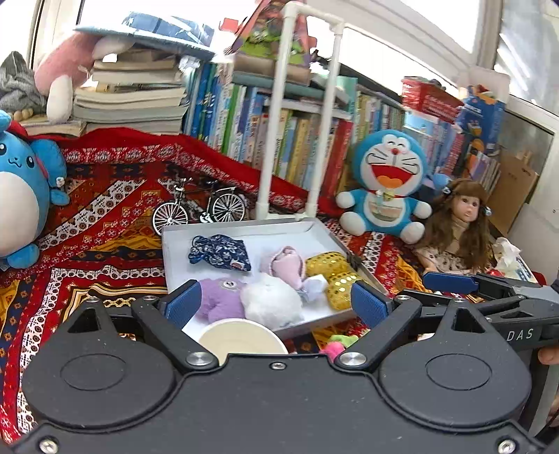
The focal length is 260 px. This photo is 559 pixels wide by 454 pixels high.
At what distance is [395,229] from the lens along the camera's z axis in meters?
0.558

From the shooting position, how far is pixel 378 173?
52.6 centimetres

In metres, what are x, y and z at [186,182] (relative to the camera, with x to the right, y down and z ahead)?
(-0.169, -0.071, 0.463)

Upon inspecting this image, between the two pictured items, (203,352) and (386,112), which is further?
(386,112)

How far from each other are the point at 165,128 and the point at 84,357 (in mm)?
403

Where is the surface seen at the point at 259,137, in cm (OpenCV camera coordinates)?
(-3.7, -16.7, 50.8)

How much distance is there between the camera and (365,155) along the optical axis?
0.532m

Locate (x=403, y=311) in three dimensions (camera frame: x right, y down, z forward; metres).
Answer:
(0.047, 0.034, 0.085)

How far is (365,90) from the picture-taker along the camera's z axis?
0.569 meters

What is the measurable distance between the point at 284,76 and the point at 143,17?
0.388m

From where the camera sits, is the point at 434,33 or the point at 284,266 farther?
the point at 434,33

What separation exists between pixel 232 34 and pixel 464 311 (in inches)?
23.72

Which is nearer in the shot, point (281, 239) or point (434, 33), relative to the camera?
point (281, 239)

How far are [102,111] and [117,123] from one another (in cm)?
3.3

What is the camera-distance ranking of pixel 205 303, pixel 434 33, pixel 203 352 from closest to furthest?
pixel 203 352
pixel 205 303
pixel 434 33

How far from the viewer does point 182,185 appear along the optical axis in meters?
0.449

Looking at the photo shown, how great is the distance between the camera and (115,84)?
1.067 ft

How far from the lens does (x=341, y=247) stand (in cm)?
46.8

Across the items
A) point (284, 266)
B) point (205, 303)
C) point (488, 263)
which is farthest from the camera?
point (488, 263)

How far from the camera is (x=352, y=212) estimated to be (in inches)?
22.11

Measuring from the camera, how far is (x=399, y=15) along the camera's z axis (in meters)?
0.546

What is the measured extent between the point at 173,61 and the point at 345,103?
14.69 inches

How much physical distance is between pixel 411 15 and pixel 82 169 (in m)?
0.954
